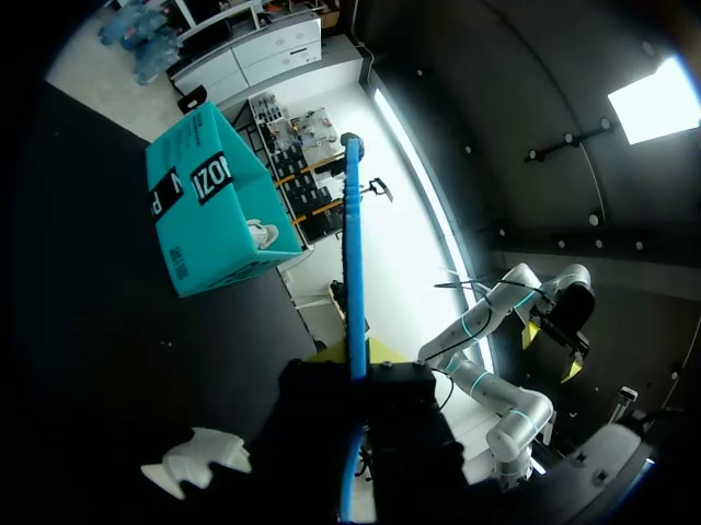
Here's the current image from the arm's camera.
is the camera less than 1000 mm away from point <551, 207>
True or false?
false

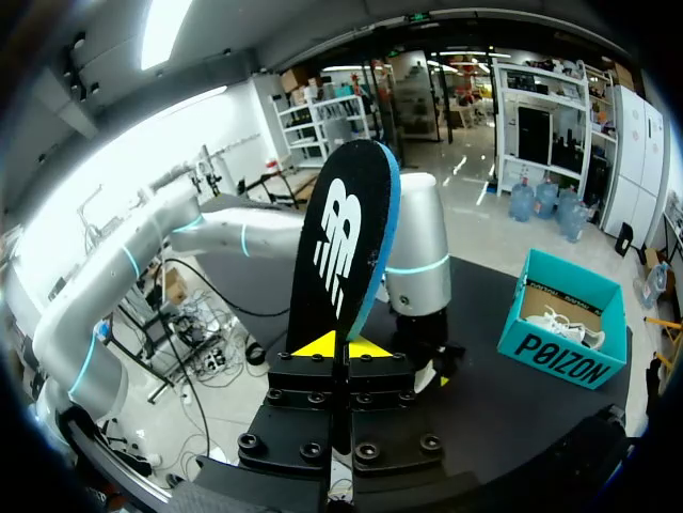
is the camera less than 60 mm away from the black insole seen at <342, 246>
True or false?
false

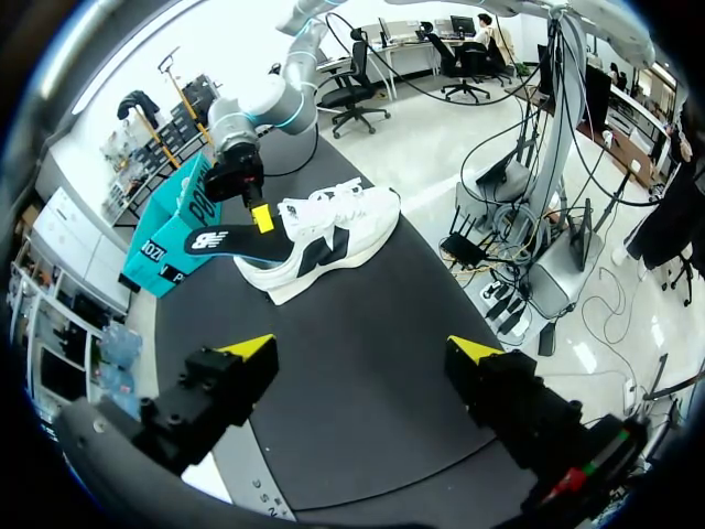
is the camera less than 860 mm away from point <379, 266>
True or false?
true

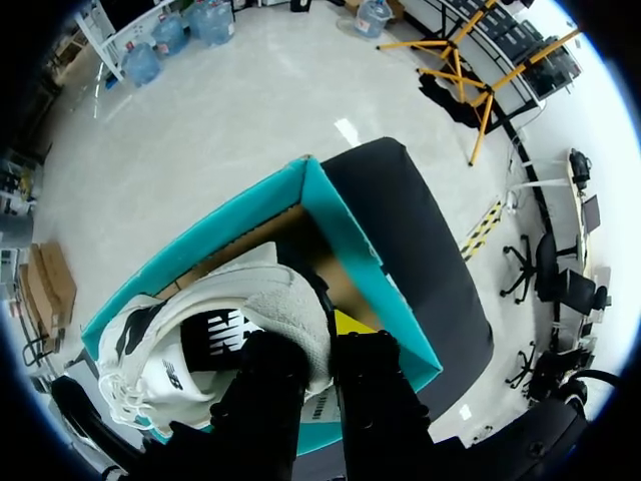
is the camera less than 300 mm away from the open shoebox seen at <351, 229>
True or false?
true

